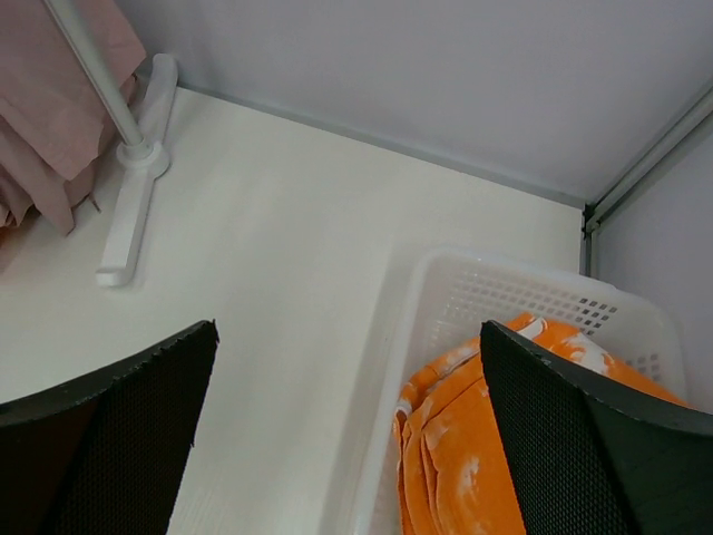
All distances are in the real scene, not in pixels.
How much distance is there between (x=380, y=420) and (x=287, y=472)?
13.3 cm

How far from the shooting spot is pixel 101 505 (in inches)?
3.29

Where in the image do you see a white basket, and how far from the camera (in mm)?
(524,279), 439 mm

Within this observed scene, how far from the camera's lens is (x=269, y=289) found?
50.9 centimetres

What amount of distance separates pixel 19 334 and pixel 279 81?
450mm

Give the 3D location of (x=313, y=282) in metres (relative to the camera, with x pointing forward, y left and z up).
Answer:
(0.519, 0.051, -0.013)

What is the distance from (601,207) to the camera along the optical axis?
25.11 inches

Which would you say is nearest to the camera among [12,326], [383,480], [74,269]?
[383,480]

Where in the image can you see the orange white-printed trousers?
[490,446]

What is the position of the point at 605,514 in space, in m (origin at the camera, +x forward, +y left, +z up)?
(0.077, -0.045, -0.043)

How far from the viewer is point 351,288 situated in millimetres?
522

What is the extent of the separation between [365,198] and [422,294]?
21.1cm

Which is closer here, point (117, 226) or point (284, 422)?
point (284, 422)

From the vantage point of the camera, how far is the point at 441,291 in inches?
18.33

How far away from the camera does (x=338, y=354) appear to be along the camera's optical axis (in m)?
0.481

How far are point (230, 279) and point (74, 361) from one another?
178 mm

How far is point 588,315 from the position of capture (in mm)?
454

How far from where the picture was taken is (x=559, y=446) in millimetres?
94

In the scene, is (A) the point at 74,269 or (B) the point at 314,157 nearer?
(A) the point at 74,269
